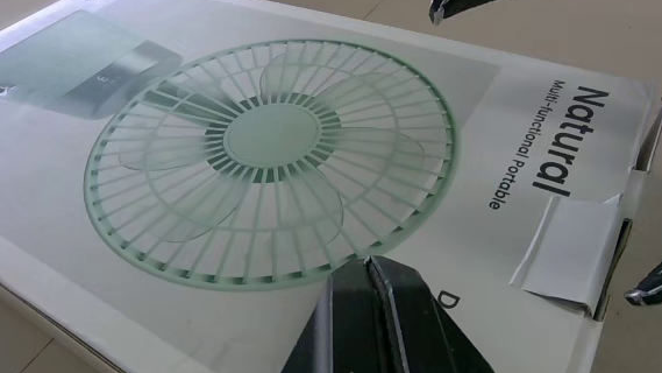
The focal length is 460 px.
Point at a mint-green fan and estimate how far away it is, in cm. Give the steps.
Location: (270, 163)
Opposite edges: (89, 210), (450, 119)
Span in pixels = sqrt((450 - 89)^2 + (210 - 119)^2) = 372 px
Real span: about 10.3 cm
Distance from the camera = focal length * real span / span in pixels = 460 * 10.3 / 372 = 12.7 cm
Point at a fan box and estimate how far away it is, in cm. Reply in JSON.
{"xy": [509, 203], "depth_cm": 11.4}
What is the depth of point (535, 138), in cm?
12.8
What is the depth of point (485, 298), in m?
0.098
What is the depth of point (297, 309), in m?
0.097
